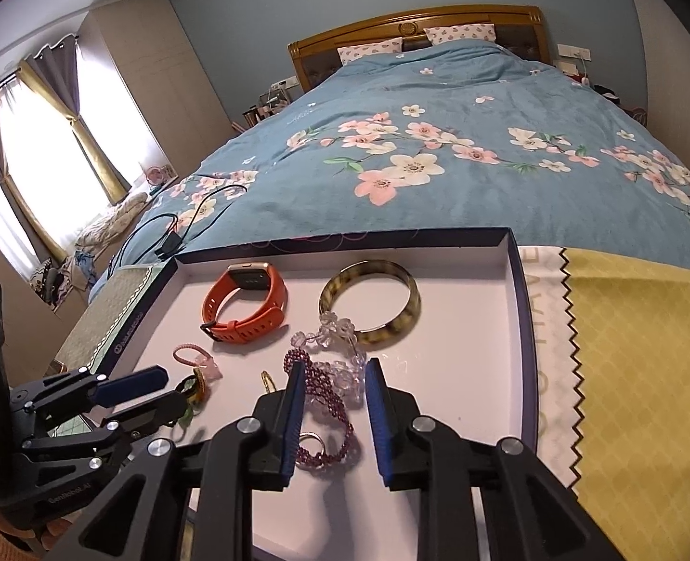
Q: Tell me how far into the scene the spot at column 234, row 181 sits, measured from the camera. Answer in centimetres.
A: approx. 82.3cm
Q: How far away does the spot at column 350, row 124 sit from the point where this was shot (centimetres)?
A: approx. 62.6cm
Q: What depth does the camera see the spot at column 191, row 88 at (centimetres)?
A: approx. 199.9cm
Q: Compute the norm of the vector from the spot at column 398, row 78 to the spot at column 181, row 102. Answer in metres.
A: approx. 1.984m
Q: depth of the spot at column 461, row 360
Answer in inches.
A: approx. 5.6in
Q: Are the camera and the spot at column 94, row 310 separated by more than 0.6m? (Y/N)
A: N
